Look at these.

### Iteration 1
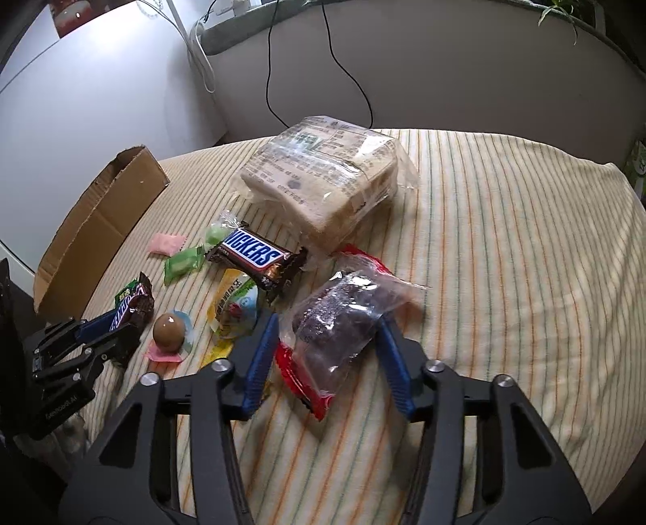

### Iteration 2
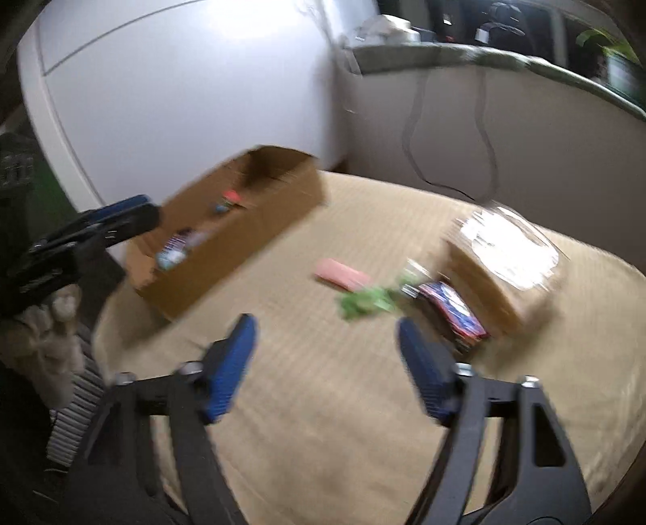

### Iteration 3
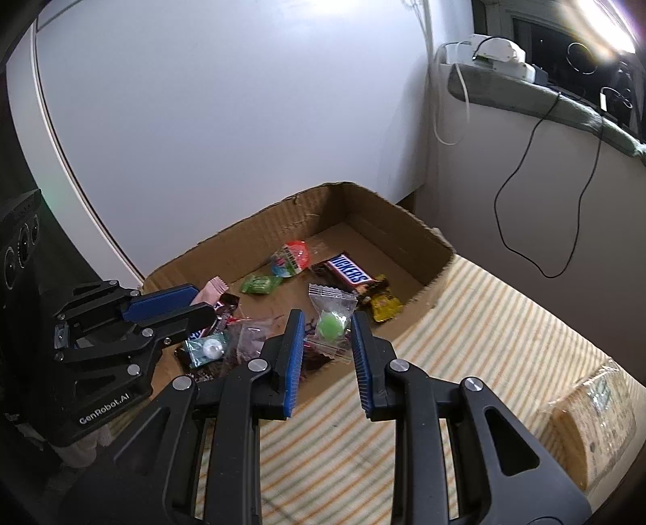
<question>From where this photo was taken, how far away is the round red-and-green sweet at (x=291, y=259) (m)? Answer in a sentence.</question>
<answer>Seen from the camera, the round red-and-green sweet at (x=291, y=259) lies at a depth of 0.253 m.</answer>
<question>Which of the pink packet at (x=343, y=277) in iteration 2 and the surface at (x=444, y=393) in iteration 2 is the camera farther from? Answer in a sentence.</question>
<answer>Of the pair the pink packet at (x=343, y=277) in iteration 2 and the surface at (x=444, y=393) in iteration 2, the one farther out is the pink packet at (x=343, y=277) in iteration 2.</answer>
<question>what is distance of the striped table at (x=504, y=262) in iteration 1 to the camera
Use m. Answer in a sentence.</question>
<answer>The distance between the lens and the striped table at (x=504, y=262) in iteration 1 is 0.118 m.</answer>
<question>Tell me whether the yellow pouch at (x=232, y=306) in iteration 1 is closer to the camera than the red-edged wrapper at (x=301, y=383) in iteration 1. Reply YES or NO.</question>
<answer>NO</answer>
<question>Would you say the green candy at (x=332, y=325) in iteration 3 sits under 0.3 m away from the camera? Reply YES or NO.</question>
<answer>YES</answer>
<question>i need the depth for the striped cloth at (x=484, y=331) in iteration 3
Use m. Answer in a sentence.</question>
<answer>From the lens, the striped cloth at (x=484, y=331) in iteration 3 is about 0.183 m away.</answer>
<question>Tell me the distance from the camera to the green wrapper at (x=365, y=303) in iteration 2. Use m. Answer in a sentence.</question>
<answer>The camera sees the green wrapper at (x=365, y=303) in iteration 2 at a depth of 0.199 m.</answer>
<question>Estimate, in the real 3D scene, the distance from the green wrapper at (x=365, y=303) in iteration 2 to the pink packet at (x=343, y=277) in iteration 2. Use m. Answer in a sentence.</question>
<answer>Going straight from the green wrapper at (x=365, y=303) in iteration 2 to the pink packet at (x=343, y=277) in iteration 2 covers 0.035 m.</answer>
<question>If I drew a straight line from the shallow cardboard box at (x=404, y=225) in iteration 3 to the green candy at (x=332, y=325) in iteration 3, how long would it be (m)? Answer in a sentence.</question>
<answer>In the real scene, the shallow cardboard box at (x=404, y=225) in iteration 3 and the green candy at (x=332, y=325) in iteration 3 are separated by 0.134 m, point to point.</answer>
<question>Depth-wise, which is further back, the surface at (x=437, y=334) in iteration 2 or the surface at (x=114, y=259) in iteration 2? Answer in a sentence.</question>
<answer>Out of the surface at (x=437, y=334) in iteration 2 and the surface at (x=114, y=259) in iteration 2, the one further from the camera is the surface at (x=114, y=259) in iteration 2.</answer>
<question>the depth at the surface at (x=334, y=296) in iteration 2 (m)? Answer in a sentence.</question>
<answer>From the lens, the surface at (x=334, y=296) in iteration 2 is about 0.216 m away.</answer>
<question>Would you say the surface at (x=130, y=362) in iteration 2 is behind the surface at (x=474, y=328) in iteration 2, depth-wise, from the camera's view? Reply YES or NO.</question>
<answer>YES</answer>
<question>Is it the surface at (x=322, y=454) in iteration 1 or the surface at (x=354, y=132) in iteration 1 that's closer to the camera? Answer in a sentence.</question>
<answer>Comparing how far the surface at (x=322, y=454) in iteration 1 and the surface at (x=354, y=132) in iteration 1 are from the camera, the nearer is the surface at (x=322, y=454) in iteration 1.</answer>
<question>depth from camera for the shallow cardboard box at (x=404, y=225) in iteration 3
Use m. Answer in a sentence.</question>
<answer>Looking through the camera, the shallow cardboard box at (x=404, y=225) in iteration 3 is about 0.223 m away.</answer>
